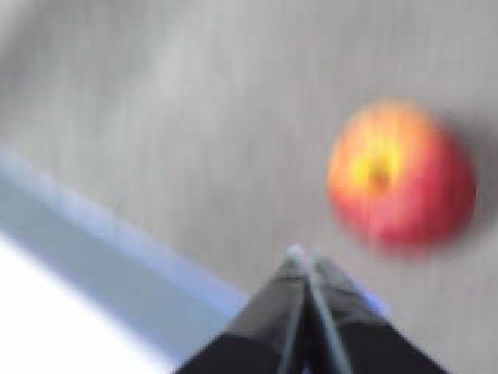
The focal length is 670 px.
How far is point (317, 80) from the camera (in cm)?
43.2
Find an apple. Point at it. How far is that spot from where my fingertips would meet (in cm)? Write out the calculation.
Where the fingertips would meet: pixel (307, 271), depth ≈ 13.4 cm
Apple: pixel (401, 181), depth ≈ 31.2 cm
Ahead = object depth - fingertip depth = 31.2 - 13.4 = 17.8 cm
Right of the fingertips ≈ 4.3 cm
Down from the fingertips ≈ -0.7 cm
Total distance = sqrt(ahead^2 + right^2 + down^2) = sqrt(17.8^2 + 4.3^2 + (-0.7)^2) = 18.3 cm
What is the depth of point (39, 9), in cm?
58.7
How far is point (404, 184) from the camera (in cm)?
31.1
